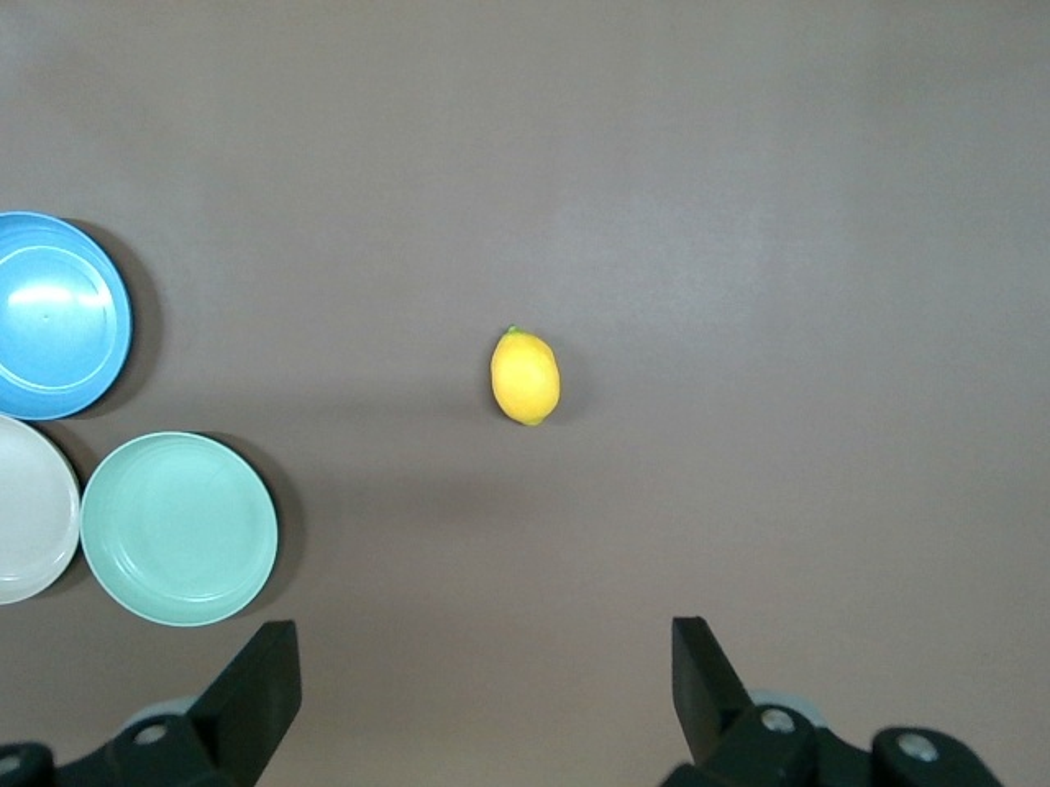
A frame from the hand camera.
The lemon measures 67 mm across.
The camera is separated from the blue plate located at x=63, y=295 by 604 mm.
